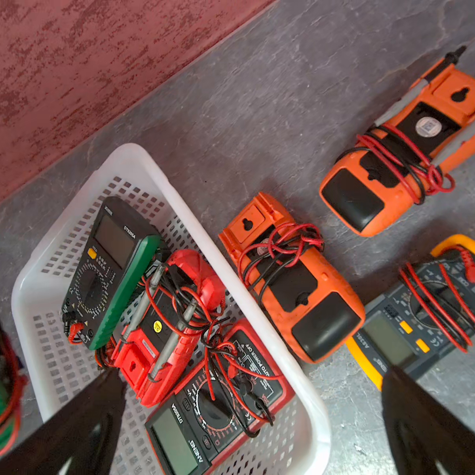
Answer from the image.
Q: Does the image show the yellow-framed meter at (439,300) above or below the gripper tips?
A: above
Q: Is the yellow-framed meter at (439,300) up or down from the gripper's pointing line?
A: down
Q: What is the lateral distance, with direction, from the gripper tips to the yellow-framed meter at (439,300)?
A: right by 15.6 centimetres
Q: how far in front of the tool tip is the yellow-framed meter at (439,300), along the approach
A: 11.1 centimetres
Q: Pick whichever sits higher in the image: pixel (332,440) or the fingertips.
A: the fingertips
